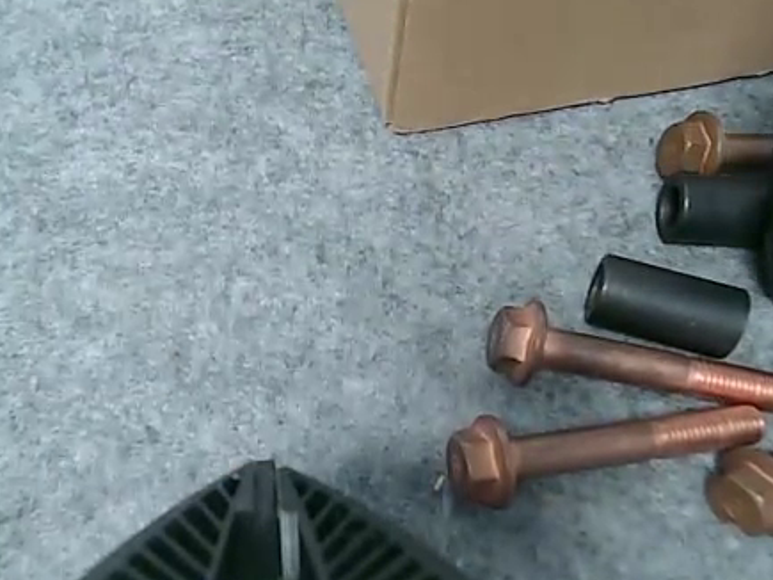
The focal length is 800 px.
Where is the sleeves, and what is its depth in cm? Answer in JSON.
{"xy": [667, 303], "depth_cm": 19.0}
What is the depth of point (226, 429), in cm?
18.9
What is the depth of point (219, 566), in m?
0.106
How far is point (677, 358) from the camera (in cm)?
18.9
